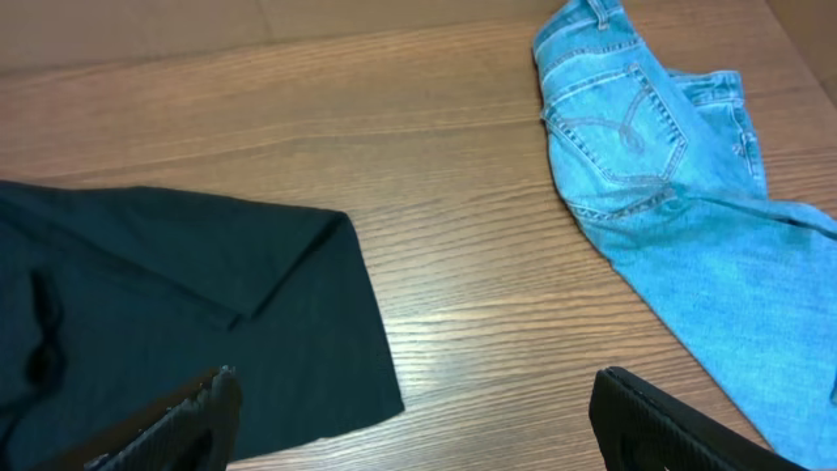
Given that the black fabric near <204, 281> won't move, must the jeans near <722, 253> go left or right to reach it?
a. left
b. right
a
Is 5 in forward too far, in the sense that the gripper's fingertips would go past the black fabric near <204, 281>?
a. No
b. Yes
a
